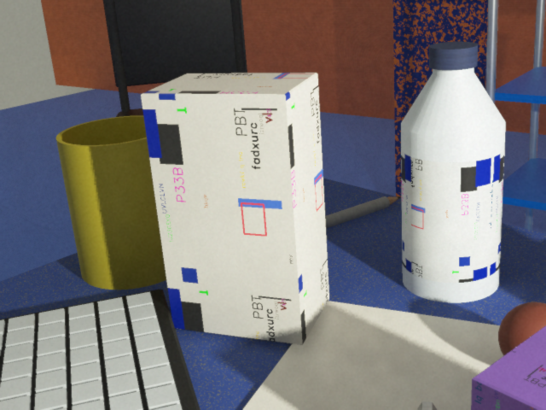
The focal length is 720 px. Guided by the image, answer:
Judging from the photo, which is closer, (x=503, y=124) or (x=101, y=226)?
(x=503, y=124)

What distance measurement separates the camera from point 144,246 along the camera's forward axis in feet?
1.755

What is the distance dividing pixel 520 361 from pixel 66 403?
9.19 inches

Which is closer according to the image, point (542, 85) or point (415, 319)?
point (415, 319)

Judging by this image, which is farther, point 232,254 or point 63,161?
point 63,161

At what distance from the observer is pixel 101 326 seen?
0.453 metres

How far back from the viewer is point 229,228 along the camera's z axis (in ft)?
1.424

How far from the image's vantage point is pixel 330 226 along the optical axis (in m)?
0.623

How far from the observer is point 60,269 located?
23.05 inches

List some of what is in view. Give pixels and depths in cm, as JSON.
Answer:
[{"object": "bottle", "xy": [452, 182], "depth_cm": 45.8}, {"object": "box", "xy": [241, 202], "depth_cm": 42.5}, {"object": "pen", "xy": [359, 211], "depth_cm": 63.6}, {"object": "mug", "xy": [113, 202], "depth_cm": 51.8}]

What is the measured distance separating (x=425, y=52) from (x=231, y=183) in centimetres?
182.9

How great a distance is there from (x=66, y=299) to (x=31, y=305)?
0.024m

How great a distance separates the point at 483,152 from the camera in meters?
0.453

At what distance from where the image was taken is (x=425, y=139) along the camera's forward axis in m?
0.457

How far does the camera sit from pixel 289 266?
0.429 m

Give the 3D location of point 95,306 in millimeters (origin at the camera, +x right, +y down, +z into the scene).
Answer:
(-119, 68, 485)

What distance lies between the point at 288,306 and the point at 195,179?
0.095 meters

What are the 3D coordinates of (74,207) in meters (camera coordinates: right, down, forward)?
(-0.146, 0.002, 0.534)
